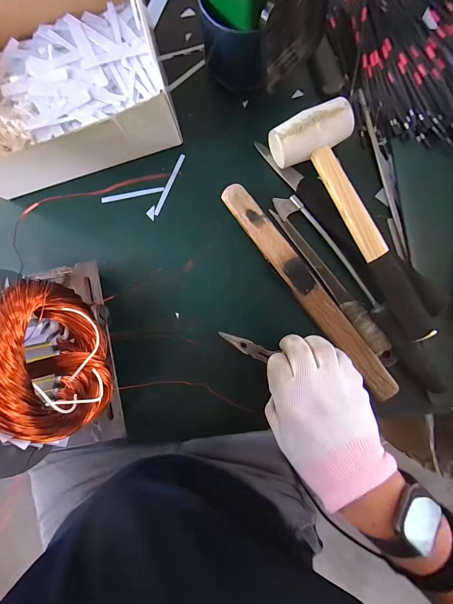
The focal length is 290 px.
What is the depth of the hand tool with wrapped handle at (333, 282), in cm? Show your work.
Opposite edges: (274, 198), (390, 366)
Actual size ≈ 22.4 cm
Apparent size = sqrt((390 - 274)^2 + (366 - 198)^2) = 204 px
Depth = focal length * actual size / apparent size = 290 * 22.4 / 204 = 31.8 cm
